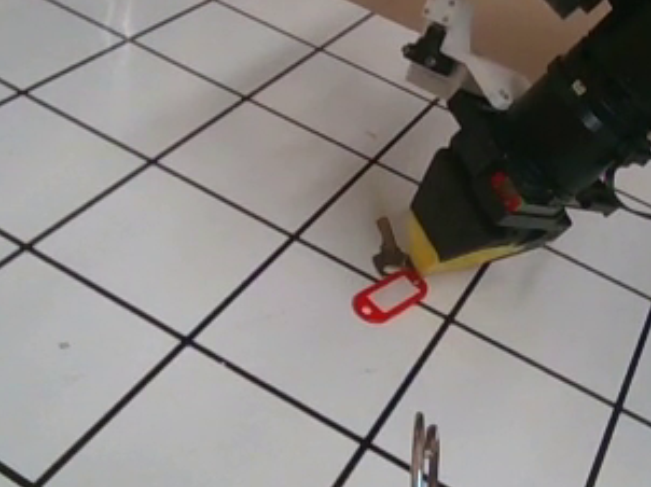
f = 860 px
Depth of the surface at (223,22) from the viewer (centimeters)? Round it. 66 cm
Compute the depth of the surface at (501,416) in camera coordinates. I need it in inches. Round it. 16 in
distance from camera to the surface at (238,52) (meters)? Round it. 0.63 m
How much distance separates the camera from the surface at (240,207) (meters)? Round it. 0.50 m
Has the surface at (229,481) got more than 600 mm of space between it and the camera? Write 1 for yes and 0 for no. 0
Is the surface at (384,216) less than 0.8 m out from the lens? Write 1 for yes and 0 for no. 1
